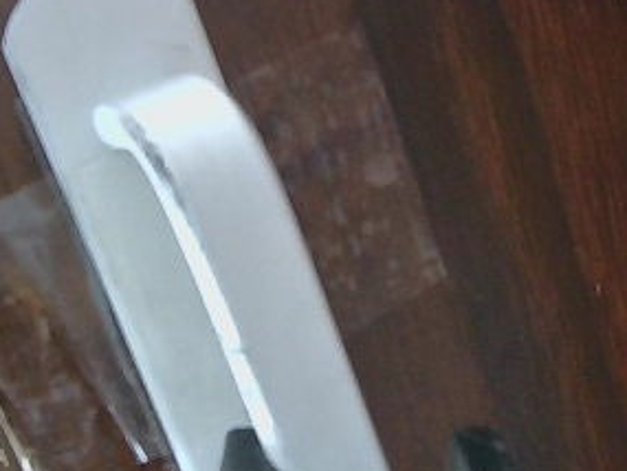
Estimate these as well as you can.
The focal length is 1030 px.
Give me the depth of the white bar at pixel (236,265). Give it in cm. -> Depth: 13.4cm.
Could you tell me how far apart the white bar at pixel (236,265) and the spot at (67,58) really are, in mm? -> Somewhere around 69mm.
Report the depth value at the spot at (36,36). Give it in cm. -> It's roughly 18.5cm from the lens.
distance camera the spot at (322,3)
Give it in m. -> 0.229m from the camera.
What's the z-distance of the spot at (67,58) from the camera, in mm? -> 182mm from the camera.
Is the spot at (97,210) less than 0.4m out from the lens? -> yes
